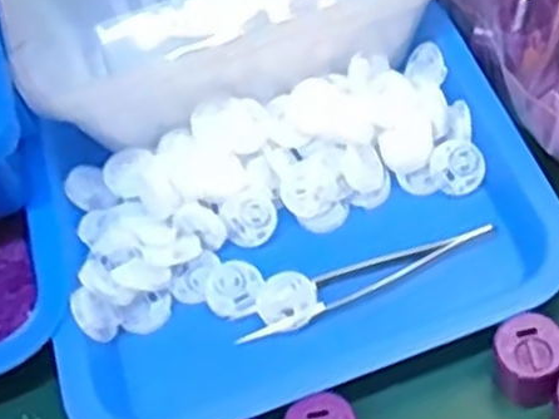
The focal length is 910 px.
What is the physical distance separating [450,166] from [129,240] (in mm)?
155

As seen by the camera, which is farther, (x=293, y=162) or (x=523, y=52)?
(x=293, y=162)

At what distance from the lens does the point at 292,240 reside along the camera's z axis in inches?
17.28

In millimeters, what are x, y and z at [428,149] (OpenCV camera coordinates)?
(72, -29, 440)

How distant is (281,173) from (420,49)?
3.96 inches

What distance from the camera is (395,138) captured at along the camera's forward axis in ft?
1.443

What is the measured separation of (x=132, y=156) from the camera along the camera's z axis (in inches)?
18.37

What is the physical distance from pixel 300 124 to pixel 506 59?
105mm

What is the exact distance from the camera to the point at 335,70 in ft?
1.489

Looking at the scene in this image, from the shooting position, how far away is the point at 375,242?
0.440 metres

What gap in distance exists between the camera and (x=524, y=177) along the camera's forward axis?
0.407m

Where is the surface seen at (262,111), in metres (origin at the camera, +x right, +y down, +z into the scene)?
(-0.008, -0.048, 0.446)

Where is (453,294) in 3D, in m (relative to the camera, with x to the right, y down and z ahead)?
(0.079, 0.039, 0.412)

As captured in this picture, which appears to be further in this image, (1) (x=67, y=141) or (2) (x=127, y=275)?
(1) (x=67, y=141)

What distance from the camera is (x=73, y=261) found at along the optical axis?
0.434 metres

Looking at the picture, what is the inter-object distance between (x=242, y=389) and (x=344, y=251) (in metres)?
0.083

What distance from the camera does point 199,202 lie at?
43.8cm

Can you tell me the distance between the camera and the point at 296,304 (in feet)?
1.333

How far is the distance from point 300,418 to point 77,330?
0.110 metres

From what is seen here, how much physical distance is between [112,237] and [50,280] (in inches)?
1.32
